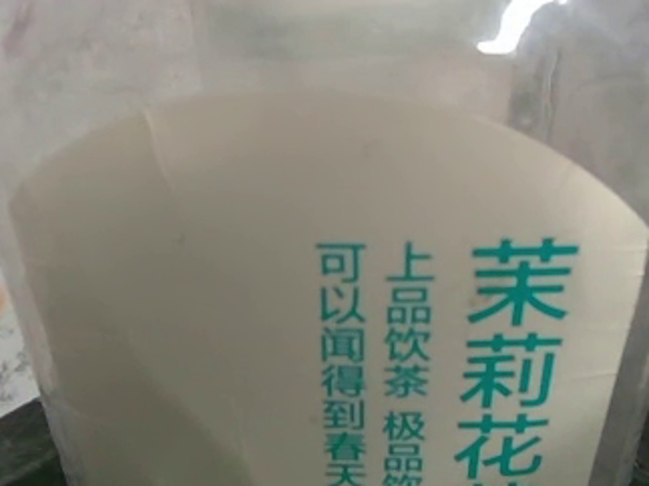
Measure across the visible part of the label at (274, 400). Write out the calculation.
Real size ~ 5.2 cm
Endpoints: (49, 400), (607, 400)
Size in the image = 607 - 49 = 558 px
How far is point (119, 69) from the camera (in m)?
0.06
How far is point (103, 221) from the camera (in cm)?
6.2
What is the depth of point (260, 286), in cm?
6.2
